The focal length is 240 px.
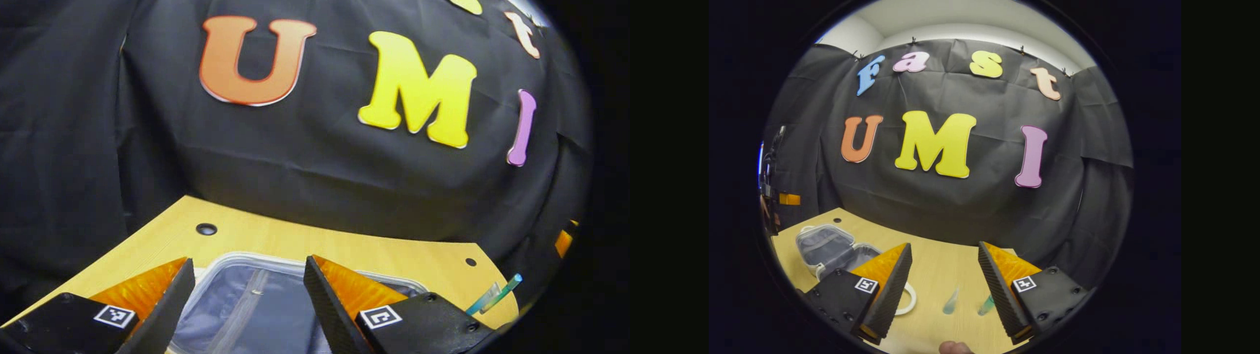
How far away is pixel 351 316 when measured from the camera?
81mm

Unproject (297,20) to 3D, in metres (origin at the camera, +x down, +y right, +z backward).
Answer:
(-0.436, -0.014, -0.442)

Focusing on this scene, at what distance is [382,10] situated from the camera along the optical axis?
429 millimetres

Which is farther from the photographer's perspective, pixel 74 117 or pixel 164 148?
pixel 164 148

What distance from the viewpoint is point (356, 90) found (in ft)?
1.637

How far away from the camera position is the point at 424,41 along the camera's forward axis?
18.00 inches

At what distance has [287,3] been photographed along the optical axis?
0.425m

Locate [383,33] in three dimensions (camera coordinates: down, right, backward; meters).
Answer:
(-0.391, 0.200, -0.449)

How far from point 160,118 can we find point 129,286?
0.563 m

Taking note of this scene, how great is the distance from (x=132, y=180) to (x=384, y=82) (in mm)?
753

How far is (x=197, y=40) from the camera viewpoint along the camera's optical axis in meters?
0.431

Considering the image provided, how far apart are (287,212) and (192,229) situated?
25.1 centimetres

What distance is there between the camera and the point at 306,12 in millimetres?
436

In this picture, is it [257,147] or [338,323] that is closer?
[338,323]

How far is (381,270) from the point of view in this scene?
49.0 cm

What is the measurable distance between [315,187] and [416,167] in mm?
275

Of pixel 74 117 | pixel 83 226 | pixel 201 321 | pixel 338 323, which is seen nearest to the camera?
pixel 338 323

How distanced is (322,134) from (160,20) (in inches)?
22.71

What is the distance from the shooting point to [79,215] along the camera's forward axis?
0.361 metres

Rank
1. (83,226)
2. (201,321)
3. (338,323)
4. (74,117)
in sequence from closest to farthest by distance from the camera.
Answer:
(338,323) < (201,321) < (74,117) < (83,226)

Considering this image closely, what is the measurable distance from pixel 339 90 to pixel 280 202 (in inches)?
13.65

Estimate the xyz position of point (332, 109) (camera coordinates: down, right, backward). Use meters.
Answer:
(-0.177, 0.047, -0.513)
